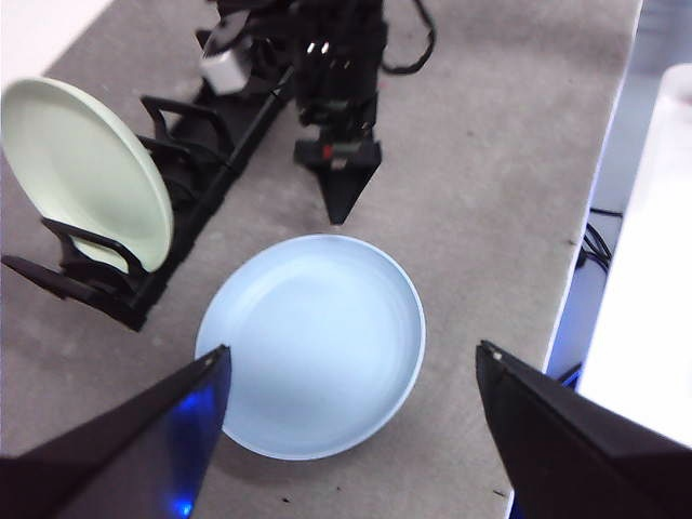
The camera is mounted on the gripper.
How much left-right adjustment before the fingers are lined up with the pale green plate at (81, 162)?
Left: 25.9 cm
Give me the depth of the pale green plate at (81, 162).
46.9 cm
